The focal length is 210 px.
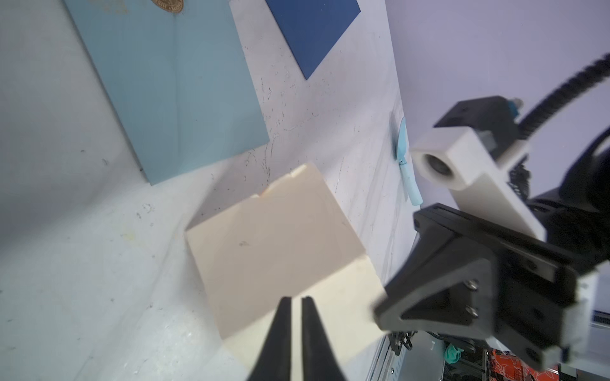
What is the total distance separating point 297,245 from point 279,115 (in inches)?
5.53

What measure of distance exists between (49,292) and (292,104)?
226mm

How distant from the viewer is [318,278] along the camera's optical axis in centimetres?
12.8

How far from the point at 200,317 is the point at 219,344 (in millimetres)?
30

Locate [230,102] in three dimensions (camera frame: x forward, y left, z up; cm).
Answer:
(18.5, 6.0, 6.9)

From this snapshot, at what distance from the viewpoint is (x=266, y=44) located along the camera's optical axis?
21.8 centimetres

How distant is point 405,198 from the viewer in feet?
1.76

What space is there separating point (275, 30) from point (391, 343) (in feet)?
1.76

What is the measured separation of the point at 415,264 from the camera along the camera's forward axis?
6.05 inches

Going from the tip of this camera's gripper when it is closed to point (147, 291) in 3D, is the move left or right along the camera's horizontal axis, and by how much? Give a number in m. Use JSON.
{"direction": "left", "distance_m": 0.099}

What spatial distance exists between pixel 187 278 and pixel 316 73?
0.26 meters

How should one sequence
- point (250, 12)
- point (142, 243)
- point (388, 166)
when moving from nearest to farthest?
1. point (142, 243)
2. point (250, 12)
3. point (388, 166)

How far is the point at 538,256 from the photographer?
4.94 inches

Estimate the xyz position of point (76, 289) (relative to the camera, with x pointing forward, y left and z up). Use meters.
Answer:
(0.115, 0.120, -0.051)

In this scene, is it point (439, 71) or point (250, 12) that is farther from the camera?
point (439, 71)

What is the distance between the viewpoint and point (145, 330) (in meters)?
0.14

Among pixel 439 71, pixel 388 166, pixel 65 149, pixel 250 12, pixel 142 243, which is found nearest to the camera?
pixel 65 149

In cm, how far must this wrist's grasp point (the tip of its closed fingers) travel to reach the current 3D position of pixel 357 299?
6.2

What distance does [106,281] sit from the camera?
124 millimetres

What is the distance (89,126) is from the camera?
0.395 ft

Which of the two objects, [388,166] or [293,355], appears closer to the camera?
[293,355]

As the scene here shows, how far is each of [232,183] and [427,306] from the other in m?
0.18

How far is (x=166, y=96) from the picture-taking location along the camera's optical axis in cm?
14.8

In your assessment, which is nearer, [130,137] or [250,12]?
[130,137]

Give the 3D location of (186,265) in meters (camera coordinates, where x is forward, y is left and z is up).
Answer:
(0.156, 0.082, -0.053)

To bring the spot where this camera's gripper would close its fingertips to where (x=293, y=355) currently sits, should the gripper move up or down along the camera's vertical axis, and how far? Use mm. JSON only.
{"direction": "down", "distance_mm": 33}

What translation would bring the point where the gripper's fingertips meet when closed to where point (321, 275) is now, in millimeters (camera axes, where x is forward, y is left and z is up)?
(33, -13, 1)
